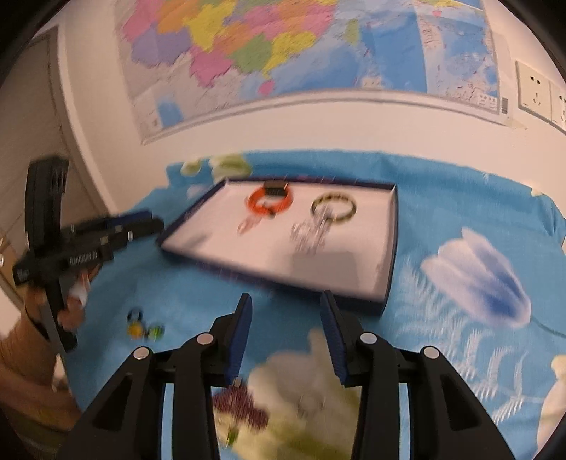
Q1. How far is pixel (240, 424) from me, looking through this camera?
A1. 120 millimeters

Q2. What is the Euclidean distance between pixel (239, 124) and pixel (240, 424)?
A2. 484 millimeters

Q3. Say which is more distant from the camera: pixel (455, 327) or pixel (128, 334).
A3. Pixel (128, 334)

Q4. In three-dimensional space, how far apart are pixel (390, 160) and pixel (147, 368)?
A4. 383 millimeters

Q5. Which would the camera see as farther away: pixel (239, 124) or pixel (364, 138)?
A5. Pixel (239, 124)

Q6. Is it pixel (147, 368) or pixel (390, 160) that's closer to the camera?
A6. Pixel (147, 368)

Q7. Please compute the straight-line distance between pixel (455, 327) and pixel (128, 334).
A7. 344 millimeters

